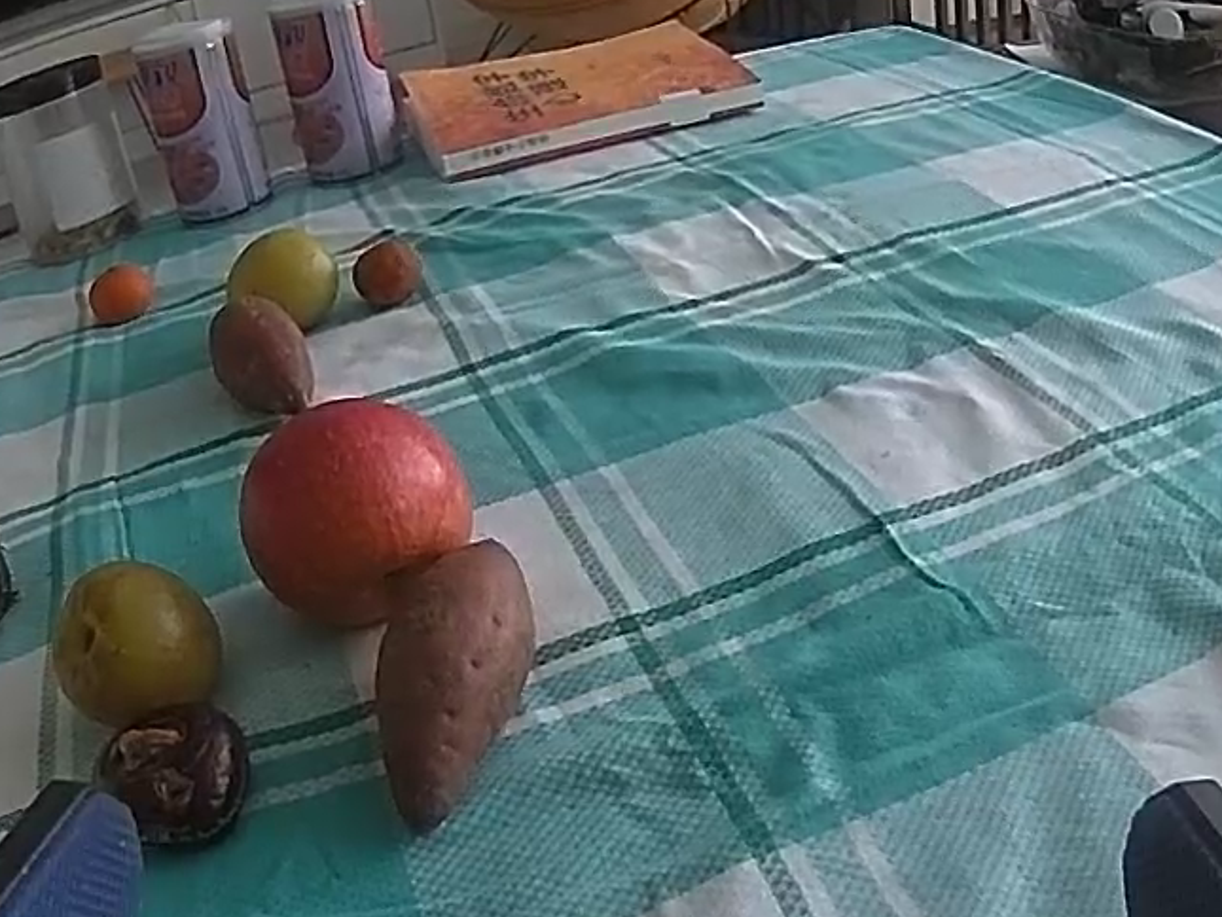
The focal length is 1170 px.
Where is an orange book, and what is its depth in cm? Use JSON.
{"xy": [508, 110], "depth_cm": 69.7}
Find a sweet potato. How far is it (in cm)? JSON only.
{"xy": [455, 650], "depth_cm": 28.5}
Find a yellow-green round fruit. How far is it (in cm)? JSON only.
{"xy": [139, 633], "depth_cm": 29.6}
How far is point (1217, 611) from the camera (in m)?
0.296
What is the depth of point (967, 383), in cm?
41.3
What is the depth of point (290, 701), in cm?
31.9
